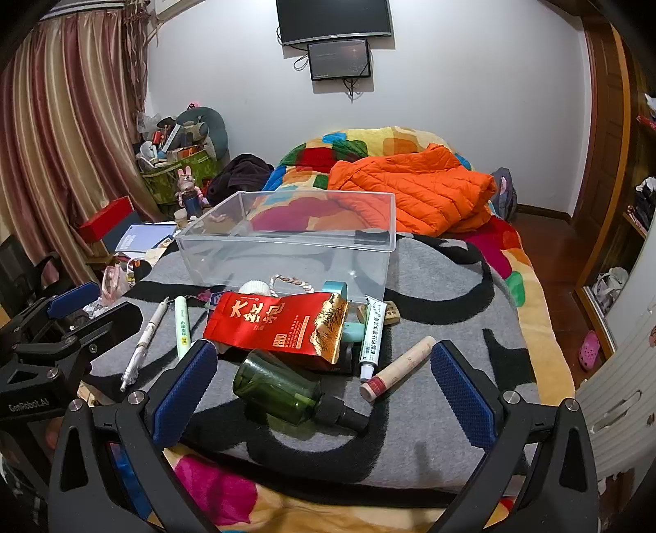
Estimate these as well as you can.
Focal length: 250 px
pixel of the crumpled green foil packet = not in this picture
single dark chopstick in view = false
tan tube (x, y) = (398, 365)
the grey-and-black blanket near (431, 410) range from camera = 16.4 centimeters
